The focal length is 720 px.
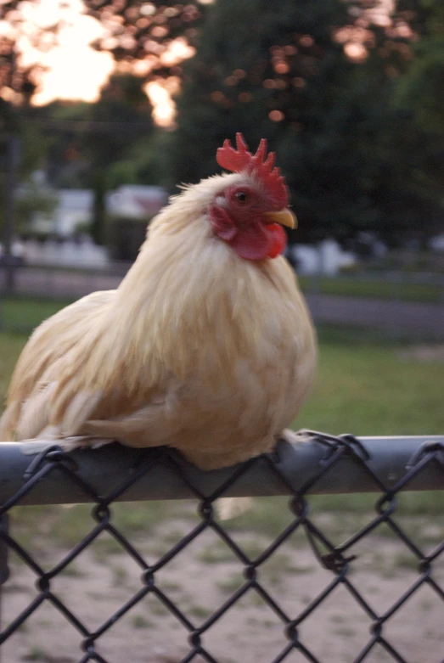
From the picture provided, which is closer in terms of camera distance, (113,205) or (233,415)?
(233,415)

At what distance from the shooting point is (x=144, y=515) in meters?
5.20

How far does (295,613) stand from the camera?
12.6 ft

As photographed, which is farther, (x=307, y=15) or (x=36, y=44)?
(x=307, y=15)

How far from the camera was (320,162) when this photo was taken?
539 inches

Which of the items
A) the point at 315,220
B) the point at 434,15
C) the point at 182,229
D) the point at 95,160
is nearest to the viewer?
the point at 182,229

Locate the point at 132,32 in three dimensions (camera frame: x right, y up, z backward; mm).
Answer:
(-602, 2000, -4809)

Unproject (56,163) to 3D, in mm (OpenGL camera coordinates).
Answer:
(-7869, 7990, -34156)

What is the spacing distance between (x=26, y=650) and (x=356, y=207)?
1254cm

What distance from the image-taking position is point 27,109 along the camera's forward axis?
7.10m

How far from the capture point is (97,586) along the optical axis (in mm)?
4105

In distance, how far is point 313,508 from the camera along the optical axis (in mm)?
5484

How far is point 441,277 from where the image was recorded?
1772 cm

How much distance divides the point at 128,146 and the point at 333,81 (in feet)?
53.7

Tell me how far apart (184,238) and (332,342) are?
12.7 metres

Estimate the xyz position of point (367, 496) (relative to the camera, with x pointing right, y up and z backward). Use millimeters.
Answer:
(1181, -1340, -5848)

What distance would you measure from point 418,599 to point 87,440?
10.7 feet

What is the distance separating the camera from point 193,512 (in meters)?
5.36

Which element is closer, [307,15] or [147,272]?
[147,272]

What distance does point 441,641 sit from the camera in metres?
3.57

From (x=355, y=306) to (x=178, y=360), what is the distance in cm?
1517

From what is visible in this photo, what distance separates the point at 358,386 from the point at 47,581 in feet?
29.6

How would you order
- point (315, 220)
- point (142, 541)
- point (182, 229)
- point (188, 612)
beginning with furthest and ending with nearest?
point (315, 220)
point (142, 541)
point (188, 612)
point (182, 229)
